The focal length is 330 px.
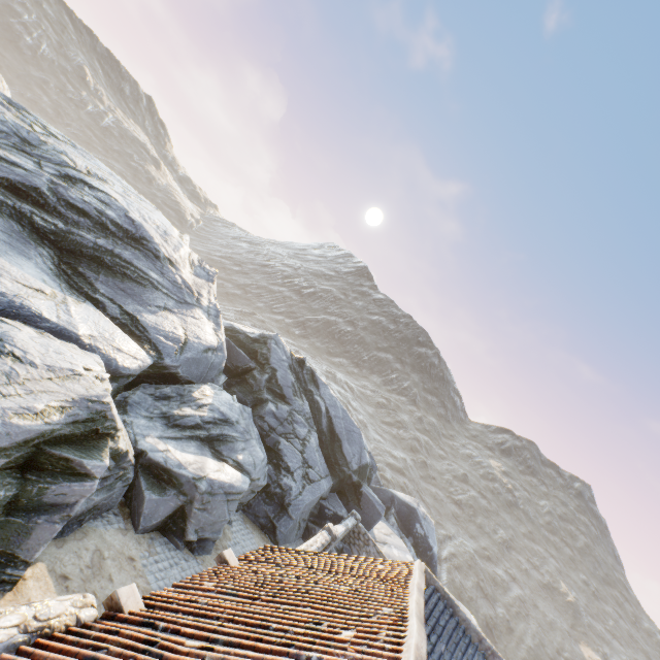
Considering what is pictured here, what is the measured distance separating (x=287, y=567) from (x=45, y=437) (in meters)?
5.83

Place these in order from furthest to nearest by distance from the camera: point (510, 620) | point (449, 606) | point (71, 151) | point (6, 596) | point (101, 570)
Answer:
point (510, 620)
point (71, 151)
point (101, 570)
point (449, 606)
point (6, 596)

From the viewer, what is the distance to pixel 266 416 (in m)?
19.1

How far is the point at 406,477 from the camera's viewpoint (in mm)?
51219

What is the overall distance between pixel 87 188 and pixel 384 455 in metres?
49.7

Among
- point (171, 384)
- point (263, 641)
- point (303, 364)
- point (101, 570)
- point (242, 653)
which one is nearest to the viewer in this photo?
point (242, 653)

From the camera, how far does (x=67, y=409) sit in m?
7.07

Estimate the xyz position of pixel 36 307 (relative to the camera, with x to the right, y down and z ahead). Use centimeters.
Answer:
(-835, -63, 939)

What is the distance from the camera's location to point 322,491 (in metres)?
18.7

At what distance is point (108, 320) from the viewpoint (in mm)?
12148

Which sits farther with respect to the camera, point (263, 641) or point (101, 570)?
point (101, 570)

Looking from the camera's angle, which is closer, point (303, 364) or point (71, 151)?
point (71, 151)

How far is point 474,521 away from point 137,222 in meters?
67.6

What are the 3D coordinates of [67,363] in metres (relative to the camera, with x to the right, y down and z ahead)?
(-6.44, 0.82, 8.09)

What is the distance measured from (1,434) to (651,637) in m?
117

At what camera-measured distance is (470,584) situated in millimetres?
40750

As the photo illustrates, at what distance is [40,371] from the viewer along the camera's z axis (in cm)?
738

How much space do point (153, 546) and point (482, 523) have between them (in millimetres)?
64912

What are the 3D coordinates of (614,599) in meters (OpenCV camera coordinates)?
(62.79, 59.60, 72.94)

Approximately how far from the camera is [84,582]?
7.97 meters

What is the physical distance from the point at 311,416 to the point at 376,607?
16863mm

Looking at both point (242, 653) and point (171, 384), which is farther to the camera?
point (171, 384)

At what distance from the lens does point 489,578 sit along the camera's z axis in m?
46.2
